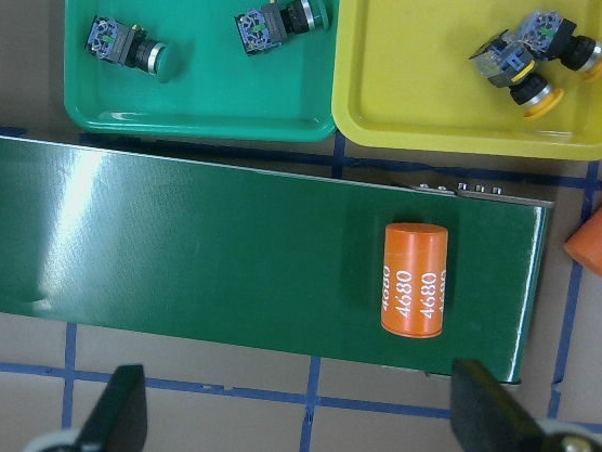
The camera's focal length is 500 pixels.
the yellow buttons near (526, 54) forward distance from tips along the gripper's pointing direction (m): 0.285
the green buttons near (126, 41) relative offset (hand frame) (m; use signs: + is right and up and forward): -0.128, 0.157, 0.300
gripper-frame up/down to the yellow buttons near (526, 54) (m; positive means up): 0.144
the yellow buttons near (526, 54) offset left or right of the jaws (m; positive means right): 0.215
